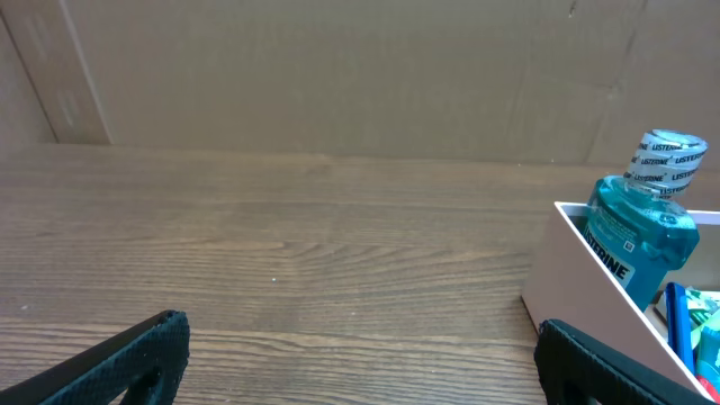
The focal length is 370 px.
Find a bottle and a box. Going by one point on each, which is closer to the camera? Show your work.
Bottle: pixel (641, 235), depth ≈ 22.4 cm
Box: pixel (574, 293), depth ≈ 25.1 cm
Comparison: 22.4 < 25.1
Closer to the camera: bottle
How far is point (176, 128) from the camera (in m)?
0.59
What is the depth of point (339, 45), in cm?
52.6
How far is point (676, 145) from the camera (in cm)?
20.9
